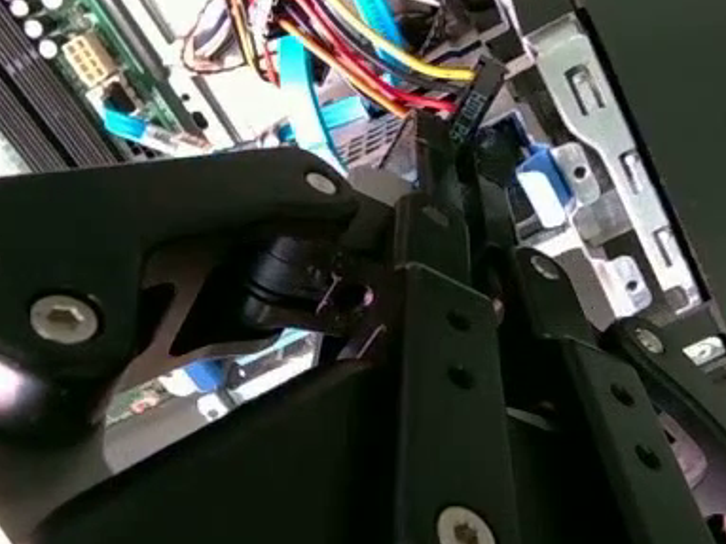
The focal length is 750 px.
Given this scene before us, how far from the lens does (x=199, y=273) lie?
3.85 inches

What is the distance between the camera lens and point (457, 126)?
15.7cm

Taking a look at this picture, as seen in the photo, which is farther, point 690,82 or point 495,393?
point 690,82

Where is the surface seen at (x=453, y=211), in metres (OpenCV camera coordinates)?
(0.016, -0.011, 0.129)

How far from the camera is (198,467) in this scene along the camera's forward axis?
0.226 feet

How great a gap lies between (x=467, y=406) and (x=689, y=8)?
11.5cm

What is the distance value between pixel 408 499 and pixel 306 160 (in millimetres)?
64

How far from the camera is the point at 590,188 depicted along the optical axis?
186mm

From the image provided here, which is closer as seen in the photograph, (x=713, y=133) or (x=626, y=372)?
(x=626, y=372)

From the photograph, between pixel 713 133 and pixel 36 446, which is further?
pixel 713 133

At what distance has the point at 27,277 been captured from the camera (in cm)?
7.3

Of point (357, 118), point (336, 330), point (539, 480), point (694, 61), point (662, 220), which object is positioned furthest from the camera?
point (357, 118)

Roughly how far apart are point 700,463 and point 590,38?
0.096m

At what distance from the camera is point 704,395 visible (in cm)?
11.1

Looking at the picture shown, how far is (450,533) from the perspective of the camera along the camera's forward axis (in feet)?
0.211

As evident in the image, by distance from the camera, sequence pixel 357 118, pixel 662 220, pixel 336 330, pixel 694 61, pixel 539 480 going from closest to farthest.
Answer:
pixel 539 480, pixel 336 330, pixel 694 61, pixel 662 220, pixel 357 118

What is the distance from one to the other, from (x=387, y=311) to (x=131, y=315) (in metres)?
0.034

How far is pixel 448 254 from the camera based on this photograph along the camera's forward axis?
115 mm

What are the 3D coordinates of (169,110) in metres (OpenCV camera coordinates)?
(-0.085, -0.072, 0.334)

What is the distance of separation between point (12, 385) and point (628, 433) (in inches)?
2.55

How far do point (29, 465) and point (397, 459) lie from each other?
3.3 centimetres

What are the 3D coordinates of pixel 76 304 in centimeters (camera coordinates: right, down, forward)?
(-2.7, 0.3, 7.3)

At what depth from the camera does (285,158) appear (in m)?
0.113
